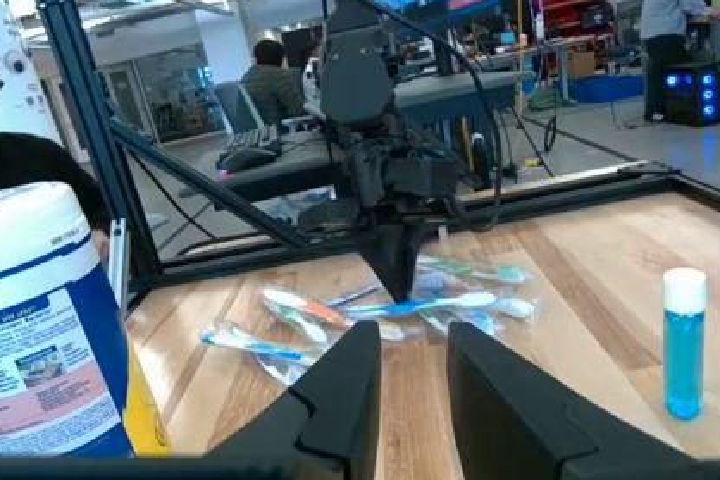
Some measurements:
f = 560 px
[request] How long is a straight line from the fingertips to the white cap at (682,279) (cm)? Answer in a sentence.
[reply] Distance from the claw tips to the white cap at (682,279) is estimated at 28 cm.
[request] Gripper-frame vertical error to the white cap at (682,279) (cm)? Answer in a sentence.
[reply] The up/down offset of the white cap at (682,279) from the tool axis, in the tool frame, is 8 cm down.
